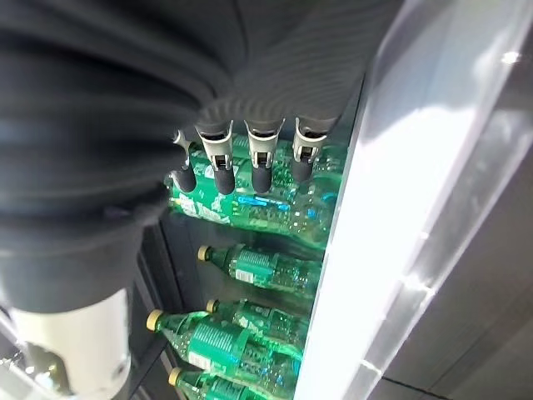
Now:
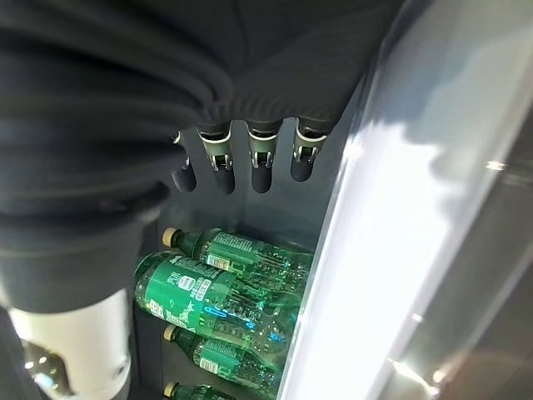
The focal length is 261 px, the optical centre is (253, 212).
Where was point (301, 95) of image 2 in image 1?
on the gripper
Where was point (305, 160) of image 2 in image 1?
on the gripper
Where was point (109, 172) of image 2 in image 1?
on the gripper
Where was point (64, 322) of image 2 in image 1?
on the gripper
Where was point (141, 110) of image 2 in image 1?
on the gripper
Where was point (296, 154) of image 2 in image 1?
on the gripper
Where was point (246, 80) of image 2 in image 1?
on the gripper
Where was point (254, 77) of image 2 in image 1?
on the gripper
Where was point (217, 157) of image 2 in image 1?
on the gripper
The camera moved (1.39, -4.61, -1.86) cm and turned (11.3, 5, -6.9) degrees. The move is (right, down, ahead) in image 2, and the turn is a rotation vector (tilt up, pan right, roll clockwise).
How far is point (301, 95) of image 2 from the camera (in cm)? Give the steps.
In image 1: it moves with the camera, so can't triangulate
Depth by eye ≈ 7.0 cm
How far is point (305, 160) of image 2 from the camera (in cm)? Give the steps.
In image 1: it moves with the camera, so can't triangulate
Depth by eye ≈ 13.2 cm
